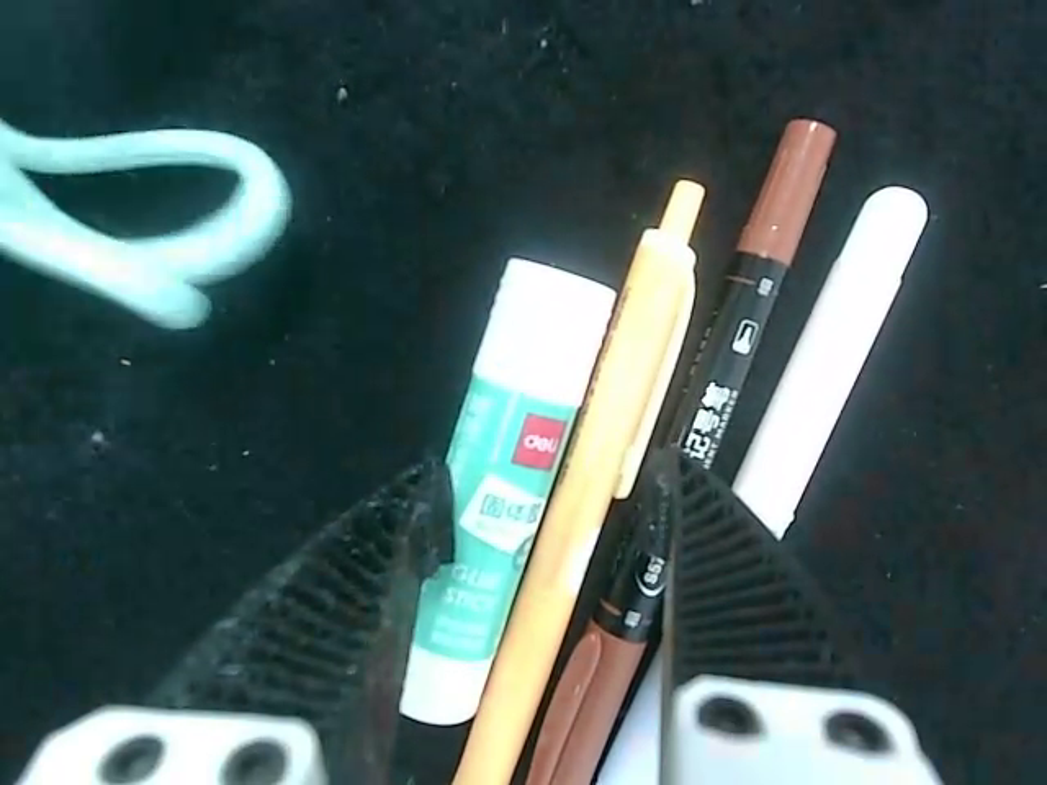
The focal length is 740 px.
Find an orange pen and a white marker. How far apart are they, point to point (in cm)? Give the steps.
Orange pen: pixel (619, 460), depth ≈ 13.1 cm
White marker: pixel (835, 358), depth ≈ 13.3 cm
Difference across the image ≈ 4.3 cm
Depth difference = 13.3 - 13.1 = 0.2 cm
Distance = √(difference across the image² + depth difference²) = √(4.3² + 0.2²) = 4.3 cm
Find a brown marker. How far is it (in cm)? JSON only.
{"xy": [758, 295], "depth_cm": 13.4}
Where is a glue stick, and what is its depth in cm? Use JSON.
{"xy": [509, 493], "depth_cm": 12.2}
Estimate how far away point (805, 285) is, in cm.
14.0
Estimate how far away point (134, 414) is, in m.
0.132
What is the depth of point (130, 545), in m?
0.136
